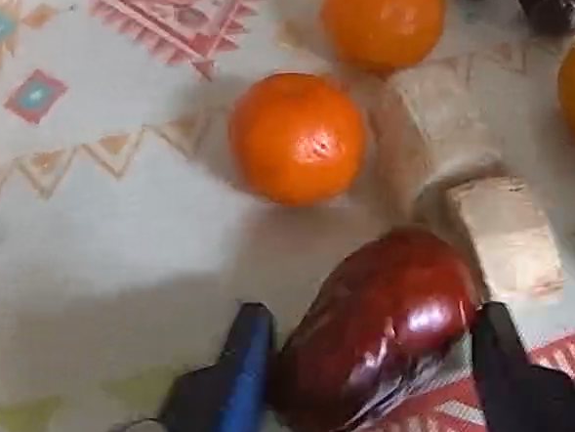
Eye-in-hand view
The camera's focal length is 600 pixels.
Where in the image can you see the shiny red date? -> column 382, row 330
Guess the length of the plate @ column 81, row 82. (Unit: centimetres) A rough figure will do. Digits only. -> Can't see any plate.
Give your best guess for how wide the pale chunk @ column 504, row 233 is. (Unit: centimetres) A rough figure will do. Digits only. -> 2
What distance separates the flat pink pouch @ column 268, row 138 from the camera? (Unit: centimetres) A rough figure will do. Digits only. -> Not in frame.
